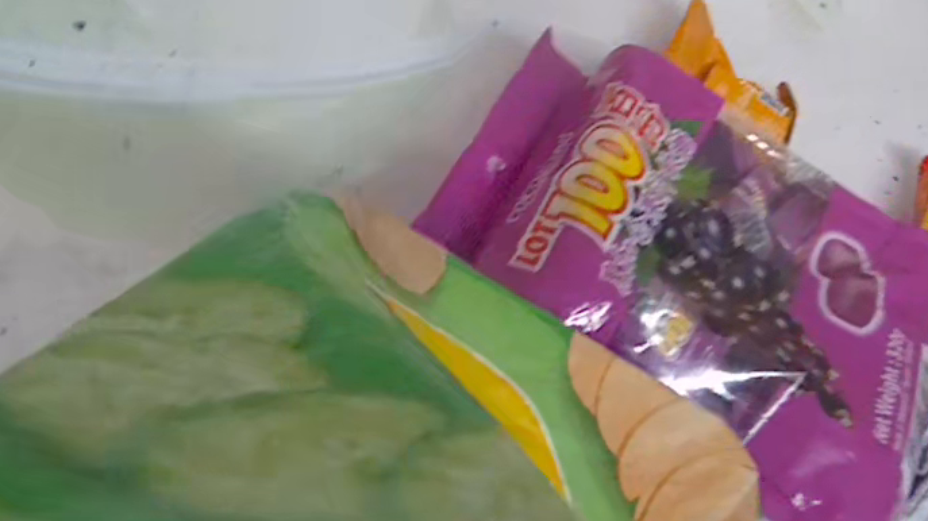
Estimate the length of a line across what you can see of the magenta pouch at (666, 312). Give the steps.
True size ≈ 16.4 cm
Endpoints: (453, 169), (907, 473)
Size in the image = √((907 - 453)² + (473 - 169)²) = 546 px
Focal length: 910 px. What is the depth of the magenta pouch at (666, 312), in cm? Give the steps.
Distance = focal length × true size / size in the image = 910 × 16.4 / 546 = 27.3 cm
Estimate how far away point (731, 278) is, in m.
0.287
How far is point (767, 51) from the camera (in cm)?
43.8
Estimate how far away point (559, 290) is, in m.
0.260
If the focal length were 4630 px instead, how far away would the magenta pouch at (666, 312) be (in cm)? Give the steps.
Distance = focal length × true size / size in the image = 4630 × 16.4 / 546 = 139.1 cm
